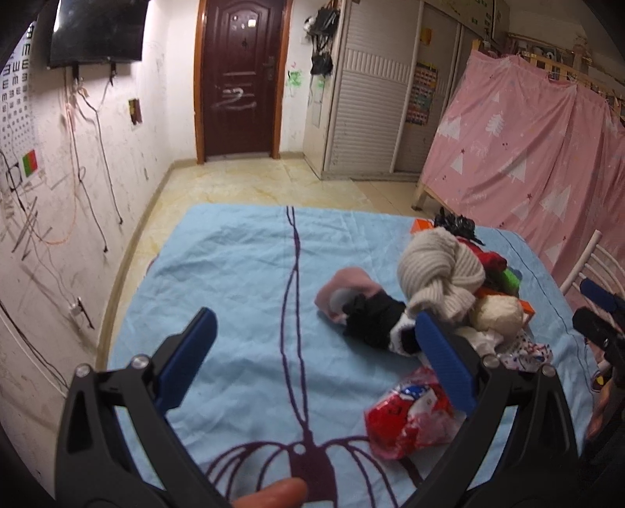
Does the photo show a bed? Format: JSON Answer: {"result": true}
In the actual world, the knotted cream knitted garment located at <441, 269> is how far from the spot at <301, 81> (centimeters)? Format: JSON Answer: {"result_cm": 252.0}
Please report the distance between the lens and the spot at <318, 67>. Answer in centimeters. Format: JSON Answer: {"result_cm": 154.2}
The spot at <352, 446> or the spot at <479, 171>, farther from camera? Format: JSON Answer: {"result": "spot at <479, 171>"}
